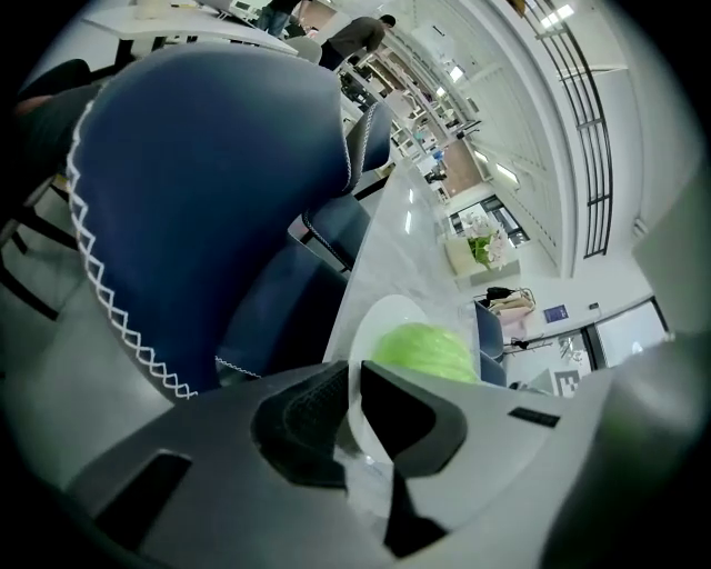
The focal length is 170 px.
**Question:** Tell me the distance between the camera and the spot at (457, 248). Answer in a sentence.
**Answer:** The distance from the camera to the spot at (457, 248) is 47.4 cm.

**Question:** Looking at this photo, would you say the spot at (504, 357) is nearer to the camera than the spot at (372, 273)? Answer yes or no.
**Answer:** No.

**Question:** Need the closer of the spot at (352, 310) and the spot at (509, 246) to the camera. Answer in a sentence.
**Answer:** Of the two, the spot at (352, 310) and the spot at (509, 246), the one nearest the camera is the spot at (352, 310).

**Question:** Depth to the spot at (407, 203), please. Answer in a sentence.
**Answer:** The spot at (407, 203) appears at a camera distance of 36.3 cm.

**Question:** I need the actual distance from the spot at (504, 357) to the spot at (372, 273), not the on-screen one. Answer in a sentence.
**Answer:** distance from the spot at (504, 357) to the spot at (372, 273) is roughly 401.3 cm

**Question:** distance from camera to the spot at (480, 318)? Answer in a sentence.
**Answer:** The depth at the spot at (480, 318) is 87.1 cm.

